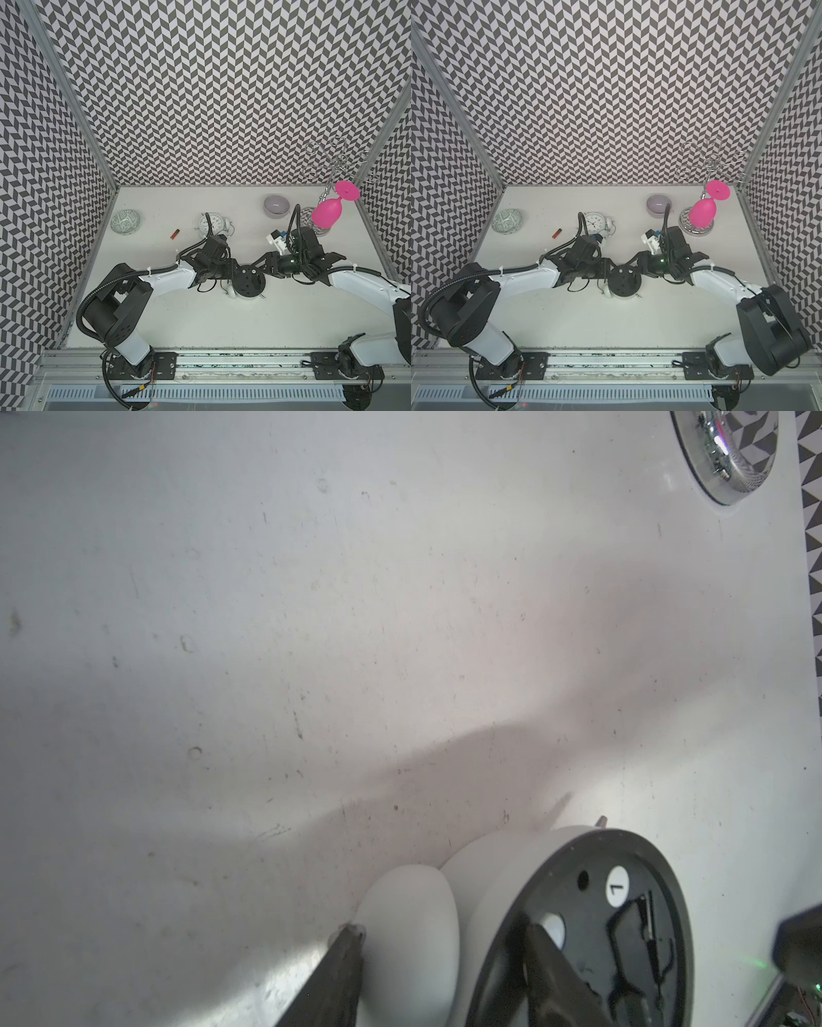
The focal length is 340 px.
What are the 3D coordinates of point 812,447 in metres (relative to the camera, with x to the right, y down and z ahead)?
(0.455, -0.291, 0.401)

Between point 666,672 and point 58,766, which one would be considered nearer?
point 58,766

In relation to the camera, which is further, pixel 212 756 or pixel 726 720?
pixel 726 720

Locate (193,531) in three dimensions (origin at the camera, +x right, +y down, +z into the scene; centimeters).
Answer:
(-6.5, -5.2, 10.5)

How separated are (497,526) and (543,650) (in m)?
0.06

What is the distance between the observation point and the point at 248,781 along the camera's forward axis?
10.8cm

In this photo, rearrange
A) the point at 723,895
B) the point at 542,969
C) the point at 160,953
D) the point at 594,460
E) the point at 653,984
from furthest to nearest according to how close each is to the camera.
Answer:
the point at 723,895, the point at 594,460, the point at 653,984, the point at 160,953, the point at 542,969

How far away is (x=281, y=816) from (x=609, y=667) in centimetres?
19.2

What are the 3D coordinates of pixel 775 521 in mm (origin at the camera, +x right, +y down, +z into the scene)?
(373, -190, 359)

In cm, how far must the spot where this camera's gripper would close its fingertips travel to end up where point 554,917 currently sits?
4.1

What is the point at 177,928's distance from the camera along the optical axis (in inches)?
3.81

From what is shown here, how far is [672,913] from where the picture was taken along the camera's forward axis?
12.6 centimetres

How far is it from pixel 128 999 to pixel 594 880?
137 millimetres

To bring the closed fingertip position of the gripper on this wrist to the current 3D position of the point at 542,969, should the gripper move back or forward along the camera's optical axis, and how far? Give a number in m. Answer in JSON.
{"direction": "back", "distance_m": 0.021}

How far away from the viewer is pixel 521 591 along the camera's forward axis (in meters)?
0.17

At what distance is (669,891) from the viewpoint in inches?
4.85

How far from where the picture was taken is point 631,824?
0.685 ft

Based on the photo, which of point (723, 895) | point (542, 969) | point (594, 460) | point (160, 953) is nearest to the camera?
point (542, 969)

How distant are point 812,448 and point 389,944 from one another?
65.6 cm

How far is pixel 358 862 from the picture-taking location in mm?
123

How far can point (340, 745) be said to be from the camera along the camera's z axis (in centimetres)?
12.3

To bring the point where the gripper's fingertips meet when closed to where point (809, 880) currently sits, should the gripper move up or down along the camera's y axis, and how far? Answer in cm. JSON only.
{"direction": "down", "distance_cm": 10.8}

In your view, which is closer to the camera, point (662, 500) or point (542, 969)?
point (542, 969)

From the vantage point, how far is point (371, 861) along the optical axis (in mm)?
125

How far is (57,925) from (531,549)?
217 millimetres

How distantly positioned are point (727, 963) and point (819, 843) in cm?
23.7

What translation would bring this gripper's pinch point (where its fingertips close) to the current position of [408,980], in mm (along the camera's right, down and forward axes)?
(-1, 6, -12)
